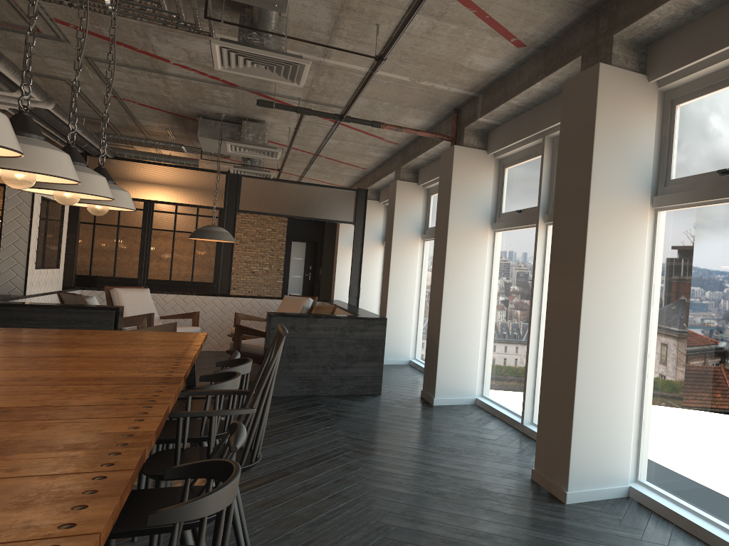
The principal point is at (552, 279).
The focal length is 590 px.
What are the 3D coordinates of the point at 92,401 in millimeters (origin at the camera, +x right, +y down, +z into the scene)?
(-1557, 416, 2009)

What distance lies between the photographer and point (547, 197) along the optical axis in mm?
5240

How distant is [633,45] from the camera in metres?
3.74

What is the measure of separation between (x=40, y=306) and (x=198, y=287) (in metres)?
5.32

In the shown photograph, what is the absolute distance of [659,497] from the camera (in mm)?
3578

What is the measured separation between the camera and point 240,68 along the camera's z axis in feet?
14.1

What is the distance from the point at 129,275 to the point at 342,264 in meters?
4.45

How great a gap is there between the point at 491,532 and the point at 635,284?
167cm

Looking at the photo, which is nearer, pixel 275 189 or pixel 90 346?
pixel 90 346

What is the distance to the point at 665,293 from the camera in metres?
3.73

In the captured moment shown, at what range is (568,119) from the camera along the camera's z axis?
3.89m

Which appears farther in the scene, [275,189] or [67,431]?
[275,189]

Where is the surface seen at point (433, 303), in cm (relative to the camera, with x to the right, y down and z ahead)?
(-127, 27, 632)

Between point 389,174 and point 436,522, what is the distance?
7.14 meters

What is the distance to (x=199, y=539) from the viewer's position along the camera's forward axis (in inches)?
56.9

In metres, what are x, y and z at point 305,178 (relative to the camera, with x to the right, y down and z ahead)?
(-4.92, -2.01, 11.80)

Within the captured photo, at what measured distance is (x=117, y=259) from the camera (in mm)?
9559

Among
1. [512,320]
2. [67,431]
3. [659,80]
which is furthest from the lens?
[512,320]

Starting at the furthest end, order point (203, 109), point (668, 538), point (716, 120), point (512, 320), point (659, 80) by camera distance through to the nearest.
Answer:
point (203, 109) > point (512, 320) > point (659, 80) > point (716, 120) > point (668, 538)

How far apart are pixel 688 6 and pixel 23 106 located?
3.00 m

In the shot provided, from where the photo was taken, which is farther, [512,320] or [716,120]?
[512,320]

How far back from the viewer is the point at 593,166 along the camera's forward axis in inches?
141

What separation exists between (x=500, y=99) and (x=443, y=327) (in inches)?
91.5
